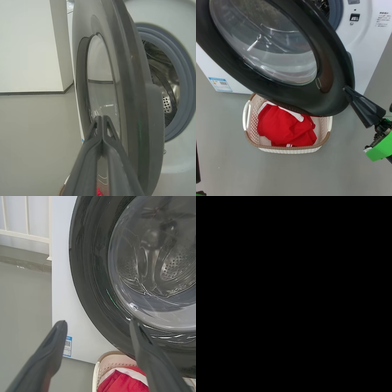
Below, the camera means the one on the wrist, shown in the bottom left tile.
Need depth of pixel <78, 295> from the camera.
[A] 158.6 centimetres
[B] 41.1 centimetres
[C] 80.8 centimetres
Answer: B
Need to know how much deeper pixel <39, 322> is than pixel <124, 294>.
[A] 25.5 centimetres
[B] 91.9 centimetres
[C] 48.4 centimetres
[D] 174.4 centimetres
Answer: A
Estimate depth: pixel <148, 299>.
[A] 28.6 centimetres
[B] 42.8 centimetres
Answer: B
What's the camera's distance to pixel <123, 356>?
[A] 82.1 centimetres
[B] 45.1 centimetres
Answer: B
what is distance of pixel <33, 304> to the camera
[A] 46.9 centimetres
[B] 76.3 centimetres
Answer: B
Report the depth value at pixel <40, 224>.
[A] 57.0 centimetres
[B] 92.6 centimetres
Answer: B
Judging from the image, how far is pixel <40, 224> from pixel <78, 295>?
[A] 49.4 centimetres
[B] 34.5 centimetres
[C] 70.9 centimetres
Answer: C
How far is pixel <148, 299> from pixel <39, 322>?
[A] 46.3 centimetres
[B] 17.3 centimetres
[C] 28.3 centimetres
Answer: A
